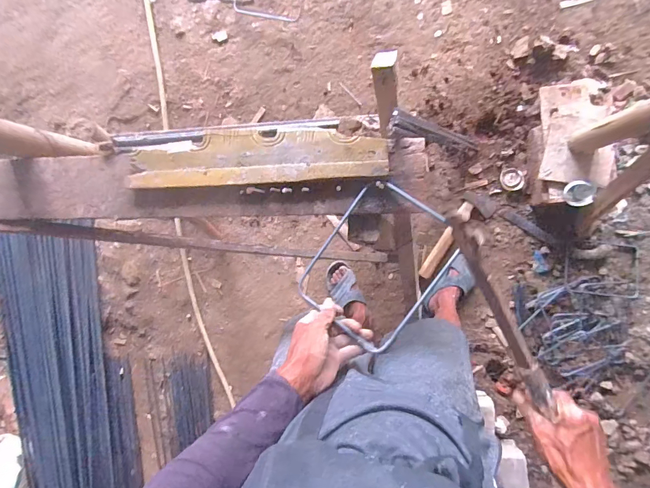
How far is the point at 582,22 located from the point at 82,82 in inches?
73.12

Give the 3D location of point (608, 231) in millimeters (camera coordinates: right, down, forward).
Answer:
(992, -44, 1277)

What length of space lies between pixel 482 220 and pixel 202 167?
1061mm

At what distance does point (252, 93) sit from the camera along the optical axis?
4.511 feet

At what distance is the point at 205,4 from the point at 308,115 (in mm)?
558

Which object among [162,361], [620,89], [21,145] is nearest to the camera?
[21,145]

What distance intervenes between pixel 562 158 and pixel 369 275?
732 mm

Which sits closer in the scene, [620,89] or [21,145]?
[21,145]

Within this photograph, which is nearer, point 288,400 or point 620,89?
point 288,400

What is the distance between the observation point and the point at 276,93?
1.35 m

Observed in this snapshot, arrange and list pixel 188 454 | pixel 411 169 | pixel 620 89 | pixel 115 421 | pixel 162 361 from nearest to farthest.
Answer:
pixel 188 454
pixel 411 169
pixel 620 89
pixel 162 361
pixel 115 421

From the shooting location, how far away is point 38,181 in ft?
2.34

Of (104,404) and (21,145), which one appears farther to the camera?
(104,404)

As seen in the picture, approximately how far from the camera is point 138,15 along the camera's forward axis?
139.4 centimetres

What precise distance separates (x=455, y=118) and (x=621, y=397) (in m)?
1.23

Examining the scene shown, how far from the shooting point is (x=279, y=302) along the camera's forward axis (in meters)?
1.48

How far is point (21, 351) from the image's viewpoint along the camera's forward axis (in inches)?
69.97

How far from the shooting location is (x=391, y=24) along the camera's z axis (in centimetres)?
127.4

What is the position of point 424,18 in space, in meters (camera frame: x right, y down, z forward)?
(0.341, -0.775, 1.254)

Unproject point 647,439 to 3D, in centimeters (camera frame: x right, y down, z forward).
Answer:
(124.1, 75.4, 140.2)

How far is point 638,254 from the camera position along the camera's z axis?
127.6 cm

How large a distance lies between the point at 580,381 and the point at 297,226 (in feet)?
4.00

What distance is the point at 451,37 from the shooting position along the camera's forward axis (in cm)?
126.1
